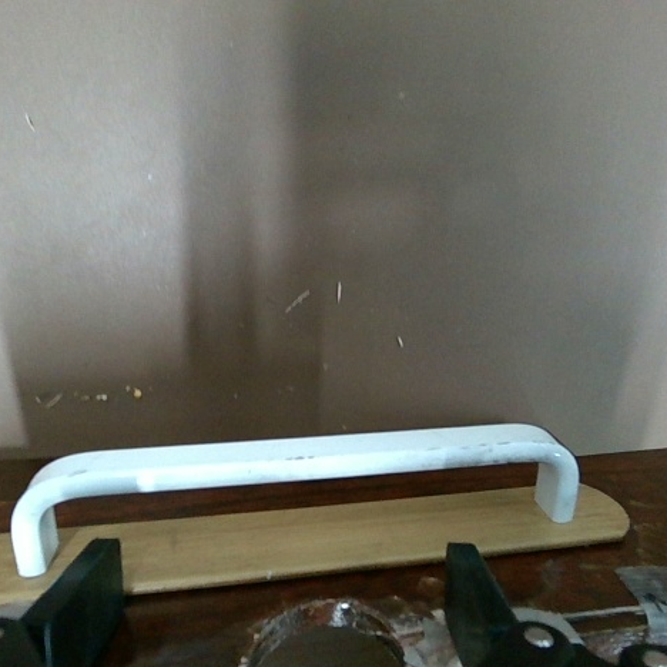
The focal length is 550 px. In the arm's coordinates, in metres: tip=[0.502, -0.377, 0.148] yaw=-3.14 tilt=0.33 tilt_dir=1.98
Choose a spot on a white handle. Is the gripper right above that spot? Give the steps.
White handle: at (285, 461)
Going straight down, the gripper lands at: (260, 356)
Gap right in the picture: about 0.003 m
Gap up in the picture: about 0.029 m (measured parallel to the ground, though from here the point appears below the landing spot)
Picture right, in the arm's axes = (cos(yaw), sin(yaw)) = (cos(-3.14), sin(-3.14)) = (-1.000, -0.002)
Picture up, in the arm's axes = (-sin(yaw), cos(yaw)) = (0.002, -1.000)
Move = gap right * picture right + gap up * picture up = 0.003 * (-1.000, -0.002) + 0.029 * (0.002, -1.000) = (-0.003, -0.029) m
Target = tip + move = (0.502, -0.377) + (-0.003, -0.029) = (0.499, -0.406) m
Length of the move = sqrt((-0.003)^2 + (-0.029)^2) = 0.029 m
Lined up (within 0.02 m)? 0.029 >= 0.02, so no
